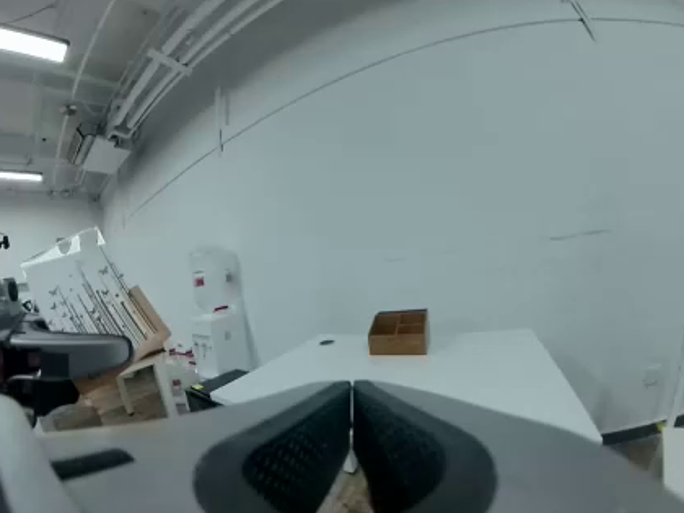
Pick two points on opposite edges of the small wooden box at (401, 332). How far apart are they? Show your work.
True span ≈ 20.3 cm
Opposite edges: (370, 332), (427, 332)
Span in the image = 427 - 370 = 57 px
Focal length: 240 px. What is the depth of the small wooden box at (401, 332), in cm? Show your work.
Depth = focal length · true span / span in the image = 240 · 20.3 / 57 = 85.5 cm
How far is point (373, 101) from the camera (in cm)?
117.8
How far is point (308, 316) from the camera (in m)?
1.421
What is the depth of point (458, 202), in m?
1.029
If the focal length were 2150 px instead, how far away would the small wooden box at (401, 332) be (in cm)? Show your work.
Depth = focal length · true span / span in the image = 2150 · 20.3 / 57 = 765.7 cm
